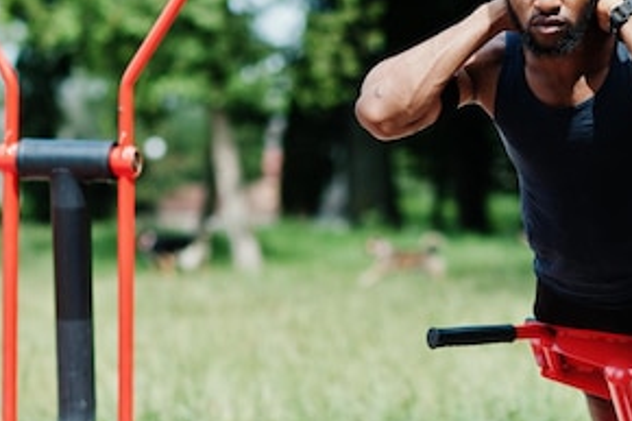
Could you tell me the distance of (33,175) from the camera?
19.5ft

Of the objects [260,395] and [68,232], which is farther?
[260,395]

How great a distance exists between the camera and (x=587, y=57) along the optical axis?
4500mm

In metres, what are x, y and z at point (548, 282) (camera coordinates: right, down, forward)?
(0.57, 0.18, 4.85)

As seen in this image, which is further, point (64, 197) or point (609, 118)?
point (64, 197)

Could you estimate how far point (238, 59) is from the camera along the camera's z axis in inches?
1070

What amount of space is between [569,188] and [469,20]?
1.58 ft

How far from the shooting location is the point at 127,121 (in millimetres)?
6041

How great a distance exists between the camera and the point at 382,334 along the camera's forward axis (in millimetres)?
14371

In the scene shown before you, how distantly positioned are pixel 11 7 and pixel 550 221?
2319 centimetres

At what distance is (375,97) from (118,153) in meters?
1.59

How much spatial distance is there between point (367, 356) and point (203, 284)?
394 inches

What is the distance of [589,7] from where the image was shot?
4345 mm

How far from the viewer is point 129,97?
19.9 ft

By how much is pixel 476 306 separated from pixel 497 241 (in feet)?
52.8

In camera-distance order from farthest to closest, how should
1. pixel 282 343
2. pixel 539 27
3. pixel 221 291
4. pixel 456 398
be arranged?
1. pixel 221 291
2. pixel 282 343
3. pixel 456 398
4. pixel 539 27

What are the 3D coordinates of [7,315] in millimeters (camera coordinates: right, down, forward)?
(-913, 310, 5891)

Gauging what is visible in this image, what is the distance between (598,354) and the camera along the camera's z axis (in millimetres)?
4799

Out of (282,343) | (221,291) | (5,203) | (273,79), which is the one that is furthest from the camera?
(273,79)

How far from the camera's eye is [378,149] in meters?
39.2

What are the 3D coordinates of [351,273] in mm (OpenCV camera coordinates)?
(468, 823, 25631)

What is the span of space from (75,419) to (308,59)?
22680 millimetres
